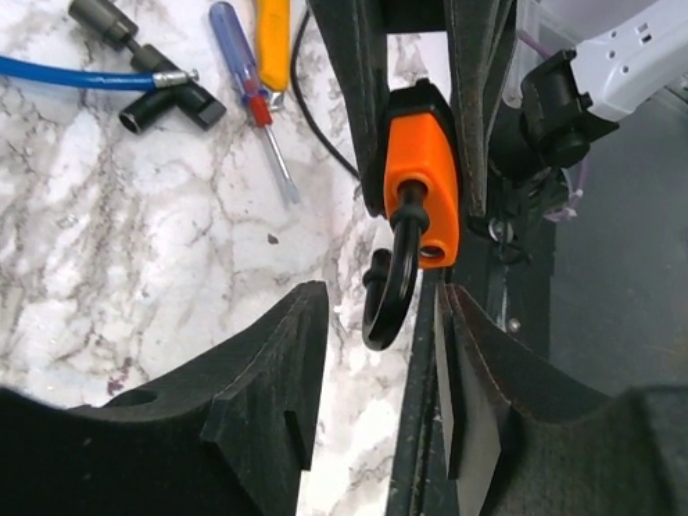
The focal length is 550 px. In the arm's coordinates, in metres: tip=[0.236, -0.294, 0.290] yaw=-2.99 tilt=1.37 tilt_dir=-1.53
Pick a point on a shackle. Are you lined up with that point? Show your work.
Shackle: at (390, 291)
Going straight down, the gripper lands at: (380, 297)
Offset right in the image ≈ -0.007 m
Offset up in the image ≈ -0.005 m
Image right, in the arm's axes = (cos(yaw), sin(yaw)) = (cos(-2.99), sin(-2.99)) = (-0.989, -0.151)
Image up, in the arm's axes = (-sin(yaw), cos(yaw)) = (0.151, -0.989)
Move = offset right * image right + offset up * image up = -0.007 * (-0.989, -0.151) + (-0.005) * (0.151, -0.989) = (0.006, 0.006) m
Target = tip + move = (0.236, -0.294) + (0.006, 0.006) = (0.242, -0.288) m
Distance to move = sqrt(0.006^2 + 0.006^2) = 0.008 m
Lined up (within 0.02 m)? 0.008 < 0.02, so yes
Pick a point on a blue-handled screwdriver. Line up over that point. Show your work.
Blue-handled screwdriver: at (242, 76)
Going straight down, the gripper lands at: (380, 297)
Offset right in the image ≈ -0.015 m
Offset up in the image ≈ 0.268 m
Image right, in the arm's axes = (cos(yaw), sin(yaw)) = (cos(-2.99), sin(-2.99)) = (-0.989, -0.151)
Image up, in the arm's axes = (-sin(yaw), cos(yaw)) = (0.151, -0.989)
Move = offset right * image right + offset up * image up = -0.015 * (-0.989, -0.151) + 0.268 * (0.151, -0.989) = (0.055, -0.263) m
Target = tip + move = (0.236, -0.294) + (0.055, -0.263) = (0.291, -0.557) m
Distance to move = sqrt(0.055^2 + (-0.263)^2) = 0.269 m
Lined up already (within 0.02 m)? 0.269 >= 0.02, so no
